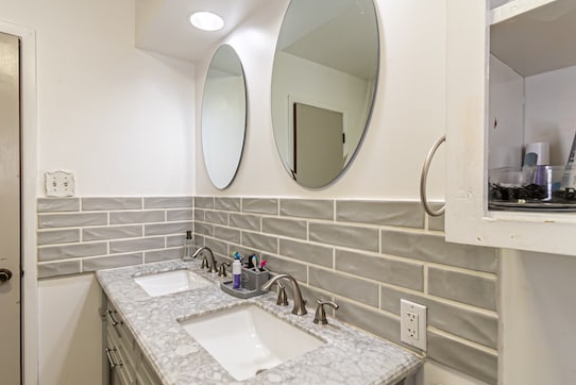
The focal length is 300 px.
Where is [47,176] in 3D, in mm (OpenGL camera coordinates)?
(-1195, 81, -1441)

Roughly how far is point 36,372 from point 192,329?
1083mm

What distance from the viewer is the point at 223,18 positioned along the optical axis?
1.44 metres

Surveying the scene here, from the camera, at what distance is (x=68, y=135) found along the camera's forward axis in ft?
4.95

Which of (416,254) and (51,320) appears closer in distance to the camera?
(416,254)

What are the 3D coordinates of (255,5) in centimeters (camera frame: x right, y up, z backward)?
(-15, 83, -135)

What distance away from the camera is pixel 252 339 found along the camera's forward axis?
106cm

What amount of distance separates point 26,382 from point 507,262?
6.65 feet

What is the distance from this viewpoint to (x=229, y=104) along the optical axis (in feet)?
5.14

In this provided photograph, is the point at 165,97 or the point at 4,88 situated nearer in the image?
the point at 4,88

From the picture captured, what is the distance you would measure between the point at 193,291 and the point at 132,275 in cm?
49

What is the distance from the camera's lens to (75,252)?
1501mm

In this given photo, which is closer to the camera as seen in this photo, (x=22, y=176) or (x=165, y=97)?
(x=22, y=176)

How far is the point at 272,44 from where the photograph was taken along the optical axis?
50.2 inches

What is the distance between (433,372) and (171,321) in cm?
76

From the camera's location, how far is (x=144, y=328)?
89 centimetres

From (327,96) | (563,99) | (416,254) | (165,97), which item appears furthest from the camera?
(165,97)

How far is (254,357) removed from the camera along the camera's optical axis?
0.99 m

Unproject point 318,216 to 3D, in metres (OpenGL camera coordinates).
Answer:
(0.10, -0.08, -1.03)

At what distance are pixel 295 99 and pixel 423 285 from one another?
79 cm

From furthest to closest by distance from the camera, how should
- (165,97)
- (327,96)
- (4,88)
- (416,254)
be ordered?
(165,97) > (4,88) > (327,96) > (416,254)

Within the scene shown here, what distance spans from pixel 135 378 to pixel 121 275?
2.02ft

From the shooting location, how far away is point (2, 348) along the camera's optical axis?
1331 millimetres
